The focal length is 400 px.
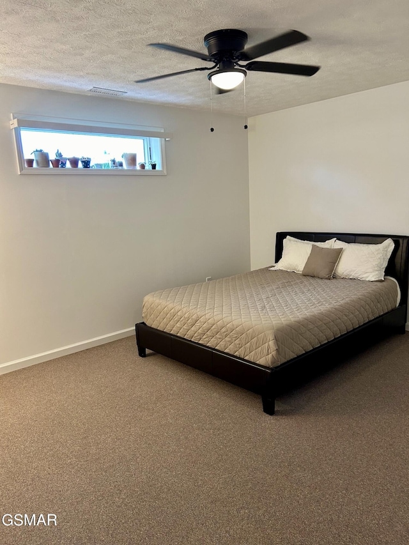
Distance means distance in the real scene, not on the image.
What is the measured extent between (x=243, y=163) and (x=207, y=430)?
3.82 m

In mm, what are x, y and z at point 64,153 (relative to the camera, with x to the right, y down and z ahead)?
(-1380, -1175, 3984)

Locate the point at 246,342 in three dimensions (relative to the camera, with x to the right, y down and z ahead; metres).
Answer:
(0.30, 0.51, 2.91)

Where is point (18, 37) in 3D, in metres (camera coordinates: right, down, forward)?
(-1.14, -1.44, 2.47)

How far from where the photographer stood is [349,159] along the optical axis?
178 inches

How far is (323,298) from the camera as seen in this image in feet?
11.7

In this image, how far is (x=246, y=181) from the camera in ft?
18.2

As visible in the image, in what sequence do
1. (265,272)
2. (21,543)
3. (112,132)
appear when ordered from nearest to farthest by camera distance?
(21,543), (112,132), (265,272)

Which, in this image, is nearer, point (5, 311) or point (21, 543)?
point (21, 543)

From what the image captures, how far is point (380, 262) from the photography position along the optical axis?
4082 millimetres

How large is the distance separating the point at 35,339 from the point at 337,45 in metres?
3.53

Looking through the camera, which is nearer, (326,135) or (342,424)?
(342,424)

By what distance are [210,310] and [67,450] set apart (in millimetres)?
1452

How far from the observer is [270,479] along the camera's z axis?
219 centimetres

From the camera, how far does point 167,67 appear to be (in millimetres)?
3168

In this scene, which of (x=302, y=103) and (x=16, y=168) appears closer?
(x=16, y=168)

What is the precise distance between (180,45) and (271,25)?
636 mm

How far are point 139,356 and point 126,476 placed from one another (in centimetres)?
172

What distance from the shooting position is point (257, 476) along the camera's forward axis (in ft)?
7.27

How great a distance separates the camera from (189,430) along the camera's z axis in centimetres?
267

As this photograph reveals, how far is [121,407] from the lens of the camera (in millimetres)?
2988

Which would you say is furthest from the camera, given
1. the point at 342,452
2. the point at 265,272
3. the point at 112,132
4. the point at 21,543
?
the point at 265,272

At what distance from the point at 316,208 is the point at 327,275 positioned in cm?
106
